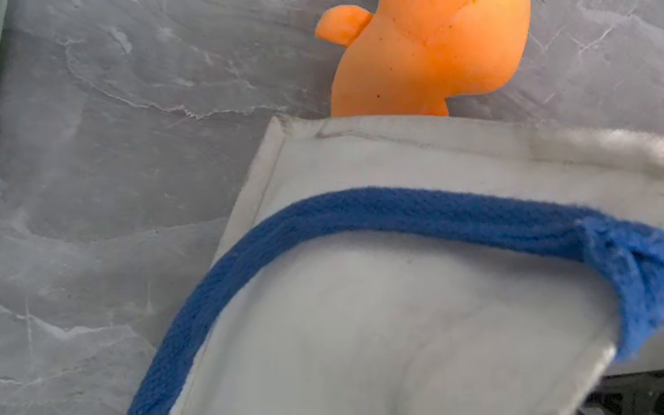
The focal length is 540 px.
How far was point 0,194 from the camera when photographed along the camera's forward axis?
0.40m

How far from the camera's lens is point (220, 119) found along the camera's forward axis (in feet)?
1.39

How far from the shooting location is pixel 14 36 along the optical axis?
43.9 cm

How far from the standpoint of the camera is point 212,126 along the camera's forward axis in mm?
422

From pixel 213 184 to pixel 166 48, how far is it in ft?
0.37

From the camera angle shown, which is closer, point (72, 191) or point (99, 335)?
point (99, 335)

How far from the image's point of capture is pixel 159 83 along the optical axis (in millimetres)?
431

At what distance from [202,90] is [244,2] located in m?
0.08

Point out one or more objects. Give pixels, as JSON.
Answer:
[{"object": "blue strap", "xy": [351, 214]}]

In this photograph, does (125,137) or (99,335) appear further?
(125,137)

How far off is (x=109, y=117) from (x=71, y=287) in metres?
0.11

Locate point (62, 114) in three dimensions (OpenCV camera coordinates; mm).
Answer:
(-185, -64, 420)

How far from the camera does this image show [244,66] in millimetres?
439

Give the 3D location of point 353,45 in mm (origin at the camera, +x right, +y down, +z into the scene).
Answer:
(17, -109, 386)

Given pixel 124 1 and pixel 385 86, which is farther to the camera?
pixel 124 1

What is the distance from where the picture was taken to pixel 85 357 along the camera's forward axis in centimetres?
37.1

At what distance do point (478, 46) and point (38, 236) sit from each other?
1.027 ft

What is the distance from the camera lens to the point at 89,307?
1.248 feet
